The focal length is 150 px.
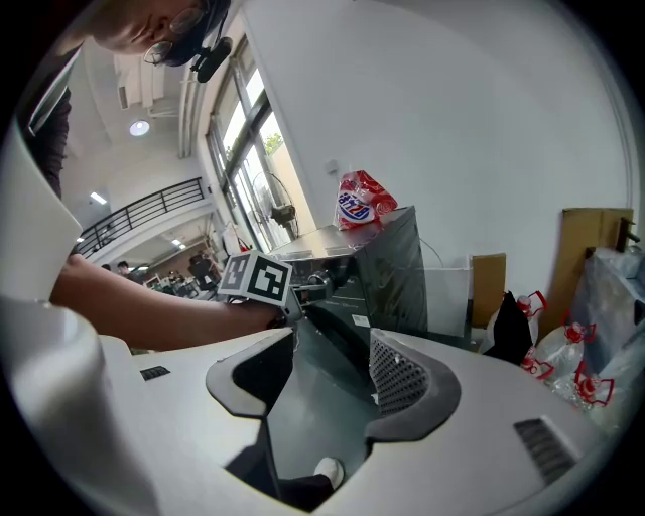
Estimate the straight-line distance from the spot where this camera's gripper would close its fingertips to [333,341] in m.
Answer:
0.33

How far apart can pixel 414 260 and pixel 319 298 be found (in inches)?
16.47

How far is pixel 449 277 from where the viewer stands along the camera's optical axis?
0.64 metres

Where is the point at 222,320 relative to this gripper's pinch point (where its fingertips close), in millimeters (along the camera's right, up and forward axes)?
(-133, -28, 58)

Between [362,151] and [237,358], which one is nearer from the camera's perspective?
[237,358]

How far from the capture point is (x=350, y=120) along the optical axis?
77.4cm

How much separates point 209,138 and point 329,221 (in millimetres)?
4885

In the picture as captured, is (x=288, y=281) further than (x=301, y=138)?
No

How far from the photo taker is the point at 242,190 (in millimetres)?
2814

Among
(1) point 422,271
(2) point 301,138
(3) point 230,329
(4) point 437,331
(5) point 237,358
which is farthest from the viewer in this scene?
(2) point 301,138

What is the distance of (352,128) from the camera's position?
796mm

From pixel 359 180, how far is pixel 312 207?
2.972 feet

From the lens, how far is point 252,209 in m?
2.76

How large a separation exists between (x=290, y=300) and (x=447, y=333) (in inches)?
41.21

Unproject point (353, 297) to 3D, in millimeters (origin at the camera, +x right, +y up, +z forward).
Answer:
(47, -82, 308)

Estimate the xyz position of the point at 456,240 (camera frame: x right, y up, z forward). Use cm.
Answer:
(71.1, 10.1, 72.1)

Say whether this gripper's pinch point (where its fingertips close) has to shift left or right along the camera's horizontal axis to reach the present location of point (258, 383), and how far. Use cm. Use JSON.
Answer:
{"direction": "left", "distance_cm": 2.9}

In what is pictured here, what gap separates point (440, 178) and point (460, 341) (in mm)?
955

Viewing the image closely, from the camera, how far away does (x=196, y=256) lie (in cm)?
263.4

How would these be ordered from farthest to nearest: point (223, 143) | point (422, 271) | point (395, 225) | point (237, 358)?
point (223, 143), point (422, 271), point (395, 225), point (237, 358)

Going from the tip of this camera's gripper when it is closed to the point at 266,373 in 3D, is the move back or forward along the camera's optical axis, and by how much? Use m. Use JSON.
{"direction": "back", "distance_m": 0.041}

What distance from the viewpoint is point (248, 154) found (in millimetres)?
2178

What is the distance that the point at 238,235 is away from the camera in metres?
3.10

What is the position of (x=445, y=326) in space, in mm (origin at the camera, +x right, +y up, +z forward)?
(700, -414, 753)

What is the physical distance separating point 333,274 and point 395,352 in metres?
0.25

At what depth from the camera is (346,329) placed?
0.37m

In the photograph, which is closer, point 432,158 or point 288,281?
point 288,281
